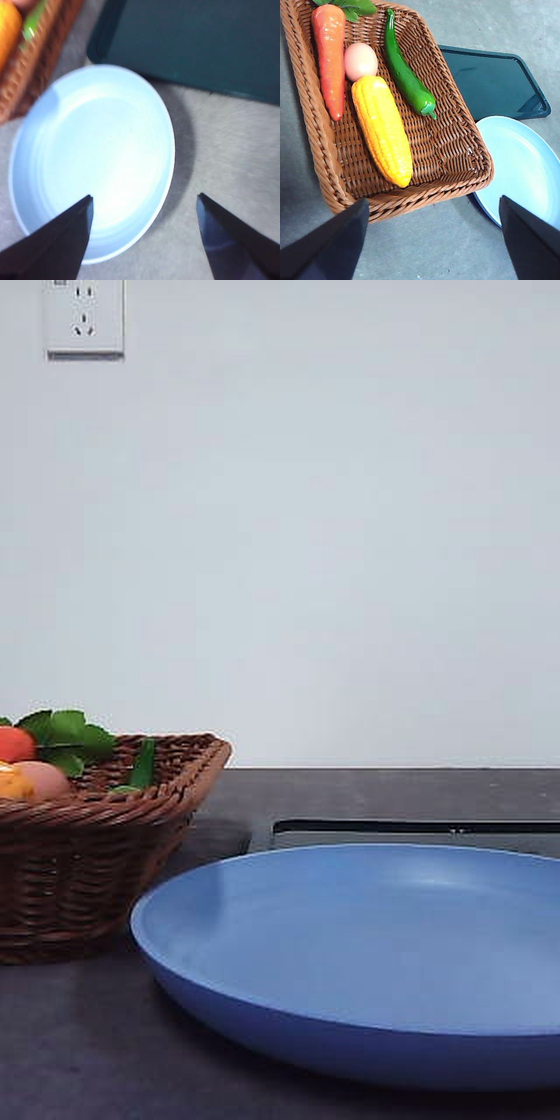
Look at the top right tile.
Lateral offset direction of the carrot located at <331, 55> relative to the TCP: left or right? I'd say left.
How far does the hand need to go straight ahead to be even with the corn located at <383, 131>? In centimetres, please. Approximately 16.6 centimetres.
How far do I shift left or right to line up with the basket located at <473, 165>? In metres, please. Something like 0.047 metres to the right.
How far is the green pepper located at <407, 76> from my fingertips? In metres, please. The green pepper located at <407, 76> is 0.276 metres away.
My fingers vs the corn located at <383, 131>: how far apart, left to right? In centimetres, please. 5.6 centimetres to the left or so.
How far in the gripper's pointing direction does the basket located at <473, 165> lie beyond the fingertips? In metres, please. Roughly 0.196 metres ahead of the tips.
